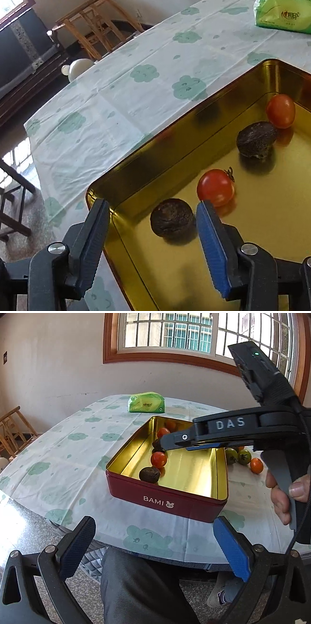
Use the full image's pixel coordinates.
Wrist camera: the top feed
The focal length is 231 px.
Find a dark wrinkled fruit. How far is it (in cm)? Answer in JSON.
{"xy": [172, 220], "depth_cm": 17.5}
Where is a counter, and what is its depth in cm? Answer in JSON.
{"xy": [113, 100], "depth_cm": 36.0}
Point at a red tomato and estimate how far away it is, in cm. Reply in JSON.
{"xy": [216, 187], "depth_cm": 17.7}
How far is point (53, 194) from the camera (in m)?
0.285
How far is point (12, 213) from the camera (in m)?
1.202
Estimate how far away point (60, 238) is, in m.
0.235
